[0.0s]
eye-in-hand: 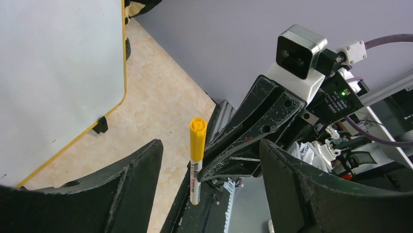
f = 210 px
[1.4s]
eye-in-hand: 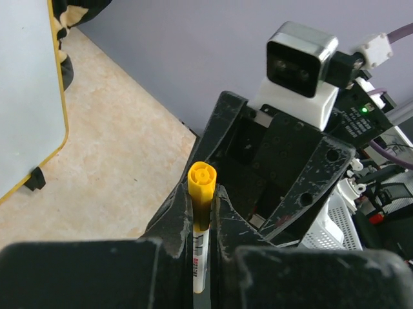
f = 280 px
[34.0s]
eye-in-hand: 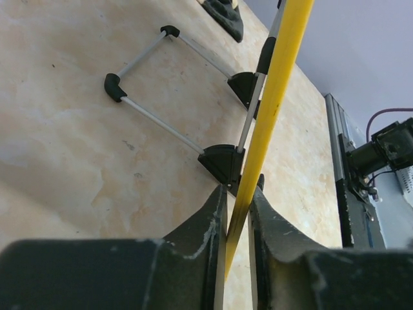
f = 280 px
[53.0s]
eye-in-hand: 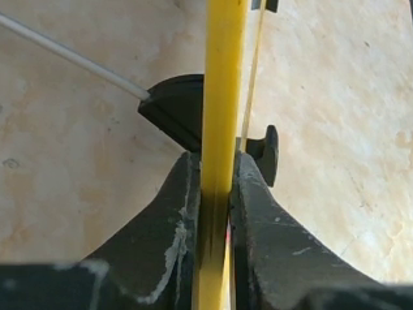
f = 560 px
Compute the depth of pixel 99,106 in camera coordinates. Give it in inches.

10.1

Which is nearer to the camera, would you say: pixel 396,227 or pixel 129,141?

pixel 129,141

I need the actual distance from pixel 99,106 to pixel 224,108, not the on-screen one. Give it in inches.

6.6

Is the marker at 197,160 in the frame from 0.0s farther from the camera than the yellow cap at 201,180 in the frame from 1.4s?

Yes.

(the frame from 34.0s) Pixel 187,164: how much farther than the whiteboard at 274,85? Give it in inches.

6.9

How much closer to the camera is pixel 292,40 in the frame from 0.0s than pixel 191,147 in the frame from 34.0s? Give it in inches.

3.0

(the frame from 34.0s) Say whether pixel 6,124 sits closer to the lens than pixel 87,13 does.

Yes.

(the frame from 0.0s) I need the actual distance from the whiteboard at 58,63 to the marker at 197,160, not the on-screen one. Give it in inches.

8.5

